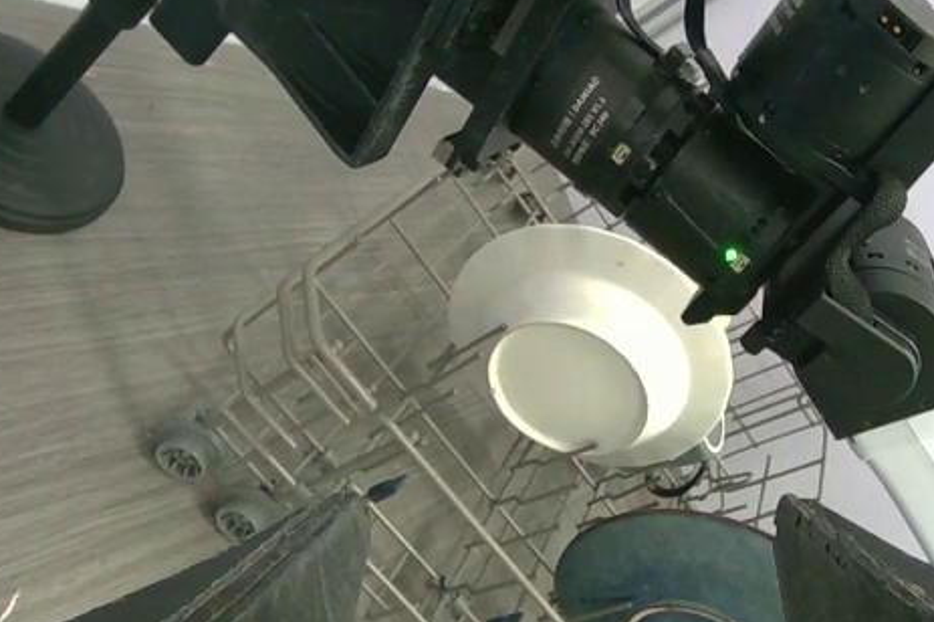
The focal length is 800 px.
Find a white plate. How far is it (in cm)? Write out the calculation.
Position in the image: (509, 283)
Opposite edges: (492, 240), (709, 431)
Apparent size = √((709 - 492)² + (431 - 240)²) = 289 px
True size ≈ 19.8 cm
Depth = focal length · true size / apparent size = 800 · 19.8 / 289 = 54.8 cm
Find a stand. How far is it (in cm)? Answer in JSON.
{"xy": [29, 142], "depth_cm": 40.5}
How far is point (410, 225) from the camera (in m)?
0.665
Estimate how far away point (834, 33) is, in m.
0.238
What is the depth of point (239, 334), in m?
0.470
